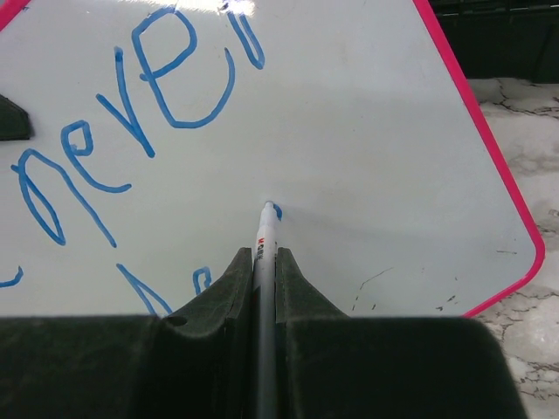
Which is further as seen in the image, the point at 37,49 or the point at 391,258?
the point at 391,258

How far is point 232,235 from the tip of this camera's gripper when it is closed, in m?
0.053

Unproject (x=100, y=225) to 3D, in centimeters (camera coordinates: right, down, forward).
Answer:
(-10.0, 0.8, 18.8)

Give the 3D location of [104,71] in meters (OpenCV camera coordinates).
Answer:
(-0.084, -0.066, 0.160)

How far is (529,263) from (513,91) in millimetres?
155

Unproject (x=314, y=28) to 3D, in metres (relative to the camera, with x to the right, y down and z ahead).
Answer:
(0.016, -0.088, 0.164)

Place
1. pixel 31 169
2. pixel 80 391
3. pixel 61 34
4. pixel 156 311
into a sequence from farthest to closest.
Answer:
1. pixel 156 311
2. pixel 31 169
3. pixel 61 34
4. pixel 80 391

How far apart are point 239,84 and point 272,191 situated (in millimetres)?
58

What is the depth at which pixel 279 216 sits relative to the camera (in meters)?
0.195

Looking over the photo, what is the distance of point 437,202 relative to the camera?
199 millimetres

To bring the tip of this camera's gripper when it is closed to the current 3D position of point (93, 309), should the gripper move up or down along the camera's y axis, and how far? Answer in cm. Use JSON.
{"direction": "down", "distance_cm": 4.0}

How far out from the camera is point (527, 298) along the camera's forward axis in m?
0.244

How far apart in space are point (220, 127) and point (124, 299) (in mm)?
121

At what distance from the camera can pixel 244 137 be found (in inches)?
6.98

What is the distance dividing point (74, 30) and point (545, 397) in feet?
1.135

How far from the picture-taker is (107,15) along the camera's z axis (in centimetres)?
15.2

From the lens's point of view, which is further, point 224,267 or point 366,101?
point 224,267

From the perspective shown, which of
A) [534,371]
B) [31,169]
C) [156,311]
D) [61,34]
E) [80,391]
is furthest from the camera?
[534,371]

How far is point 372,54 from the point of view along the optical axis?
6.77 inches

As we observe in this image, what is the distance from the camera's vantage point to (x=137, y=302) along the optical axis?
0.683 feet

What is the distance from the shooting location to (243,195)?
189 mm

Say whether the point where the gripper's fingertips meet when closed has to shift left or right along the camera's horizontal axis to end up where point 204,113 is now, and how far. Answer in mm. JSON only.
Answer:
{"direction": "left", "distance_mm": 32}

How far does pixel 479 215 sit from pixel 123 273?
21.4cm

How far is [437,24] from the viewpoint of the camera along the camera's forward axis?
0.550 ft

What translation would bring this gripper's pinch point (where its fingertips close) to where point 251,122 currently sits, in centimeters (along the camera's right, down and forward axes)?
(-0.9, -6.5, 2.6)

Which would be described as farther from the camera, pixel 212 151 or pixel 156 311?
pixel 156 311

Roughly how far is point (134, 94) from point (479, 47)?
0.790 ft
